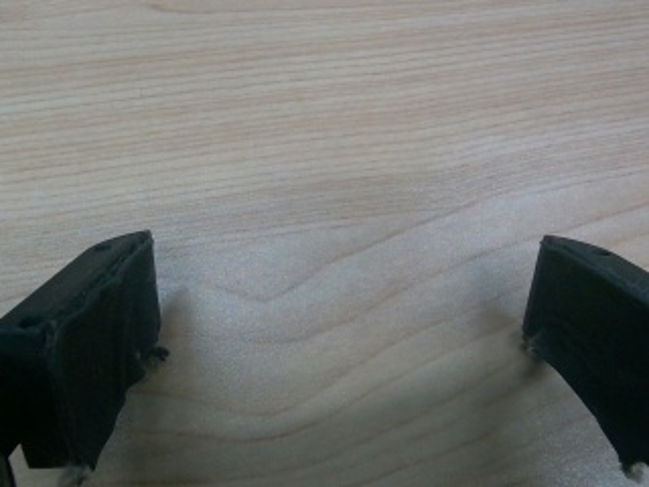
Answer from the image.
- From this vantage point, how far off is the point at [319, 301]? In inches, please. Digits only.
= 5.0
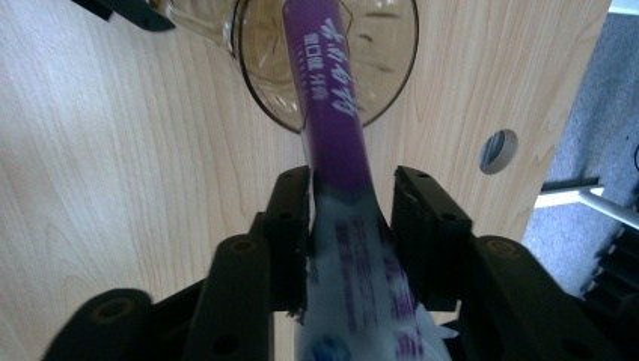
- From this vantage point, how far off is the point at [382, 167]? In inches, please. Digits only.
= 11.6
